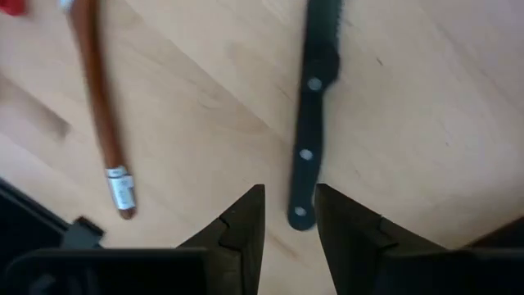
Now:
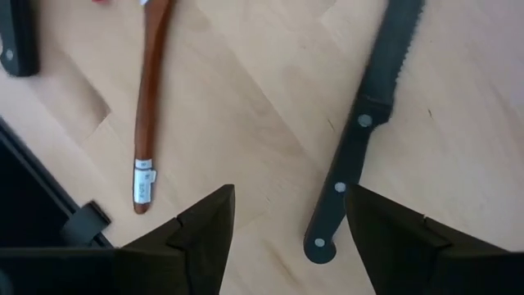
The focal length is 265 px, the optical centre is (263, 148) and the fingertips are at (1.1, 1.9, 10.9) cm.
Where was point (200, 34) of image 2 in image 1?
[134, 31]
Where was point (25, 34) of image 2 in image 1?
out of view
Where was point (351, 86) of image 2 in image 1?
[295, 52]
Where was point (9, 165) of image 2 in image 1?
out of view
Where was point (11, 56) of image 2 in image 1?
out of view
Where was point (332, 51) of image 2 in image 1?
[271, 20]
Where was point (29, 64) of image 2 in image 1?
out of view
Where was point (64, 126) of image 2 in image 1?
[33, 152]
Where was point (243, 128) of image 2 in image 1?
[203, 116]
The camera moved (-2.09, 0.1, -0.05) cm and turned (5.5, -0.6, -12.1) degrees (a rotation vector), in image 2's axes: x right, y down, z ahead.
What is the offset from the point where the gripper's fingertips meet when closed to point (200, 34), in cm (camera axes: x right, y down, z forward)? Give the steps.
In image 1: (134, 31)
Lens distortion: small
Corrected for the turn = (134, 31) rotated by (-5.5, 0.6, 12.1) degrees = (166, 38)
Disparity in x = 166 - 200 = -34 px
Pixels from centre = 166 - 263 = -97 px
Depth = (focal length · move right - pixels from centre · move ahead) / disparity = (265 · (-2.09) - (-97) · (-0.05)) / (-34) = (-553.85 - 4.85) / (-34) = -558.7 / (-34) = 16.4 cm
Right of the camera = (x - centre x) · depth / focal length = (200 - 263) · 16.4 / 265 = -3.9 cm
Down from the camera = (y - centre y) · depth / focal length = (34 - 148) · 16.4 / 265 = -7.1 cm
From the fingertips = (right, down, depth) - fingertips = (-3.9, -7.1, 16.4) - (1.1, 1.9, 10.9) = (-5.0, -9.0, 5.5) cm
Between the fingers? no
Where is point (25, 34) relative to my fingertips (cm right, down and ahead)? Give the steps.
In image 1: out of view, so can't triangulate
Depth by eye ≈ 17.8 cm
Right of the camera ≈ -16.2 cm
Down from the camera ≈ -7.8 cm
From the fingertips = (right, down, depth) - fingertips = (-16.2, -7.8, 17.8) - (1.1, 1.9, 10.9) = (-17.3, -9.7, 6.9) cm
Between the fingers? no
